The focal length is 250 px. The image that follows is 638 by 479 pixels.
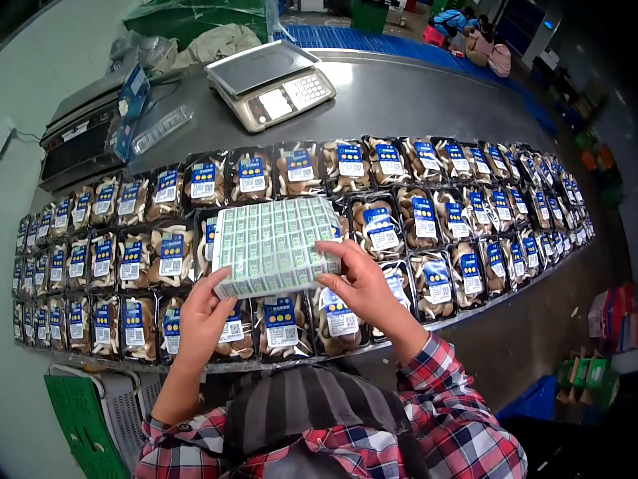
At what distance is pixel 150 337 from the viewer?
0.42 metres

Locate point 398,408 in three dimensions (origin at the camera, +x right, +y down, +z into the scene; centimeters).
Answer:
(9.1, 18.4, 21.4)

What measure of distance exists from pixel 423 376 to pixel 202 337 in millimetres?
304

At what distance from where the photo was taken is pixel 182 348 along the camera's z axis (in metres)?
0.26

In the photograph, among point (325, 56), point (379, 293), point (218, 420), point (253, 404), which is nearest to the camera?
point (218, 420)

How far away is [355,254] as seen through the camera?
29.0cm

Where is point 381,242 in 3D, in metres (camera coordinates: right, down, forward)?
(0.138, 0.006, 0.534)

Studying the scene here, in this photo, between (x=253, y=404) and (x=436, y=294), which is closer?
(x=253, y=404)

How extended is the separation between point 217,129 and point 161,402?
72.1cm

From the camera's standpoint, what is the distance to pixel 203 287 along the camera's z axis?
0.903ft

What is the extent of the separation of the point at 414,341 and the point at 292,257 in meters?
0.20

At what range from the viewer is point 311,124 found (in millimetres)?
691

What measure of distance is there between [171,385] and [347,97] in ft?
3.01

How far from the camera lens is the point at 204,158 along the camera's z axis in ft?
1.88

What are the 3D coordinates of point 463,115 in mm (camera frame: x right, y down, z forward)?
(619, -512, 804)

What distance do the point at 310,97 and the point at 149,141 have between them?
56.0 cm

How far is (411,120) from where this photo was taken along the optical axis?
719 millimetres

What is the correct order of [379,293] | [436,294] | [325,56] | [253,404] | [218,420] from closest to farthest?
[218,420] < [253,404] < [379,293] < [436,294] < [325,56]

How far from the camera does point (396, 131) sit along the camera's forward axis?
26.88 inches

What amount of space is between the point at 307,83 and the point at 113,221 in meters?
0.73

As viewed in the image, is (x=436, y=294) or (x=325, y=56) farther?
(x=325, y=56)

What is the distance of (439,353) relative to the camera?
0.29m

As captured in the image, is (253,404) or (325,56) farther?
(325,56)
